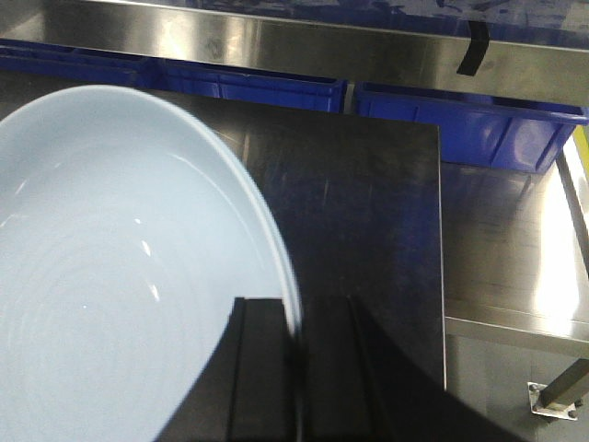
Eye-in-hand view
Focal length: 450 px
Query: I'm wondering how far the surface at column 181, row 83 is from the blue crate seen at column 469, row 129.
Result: roughly 685 millimeters
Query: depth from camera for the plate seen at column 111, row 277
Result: roughly 178 millimeters
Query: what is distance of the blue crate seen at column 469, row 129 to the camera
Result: roughly 1030 millimeters
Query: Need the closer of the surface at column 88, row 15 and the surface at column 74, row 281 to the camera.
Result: the surface at column 74, row 281
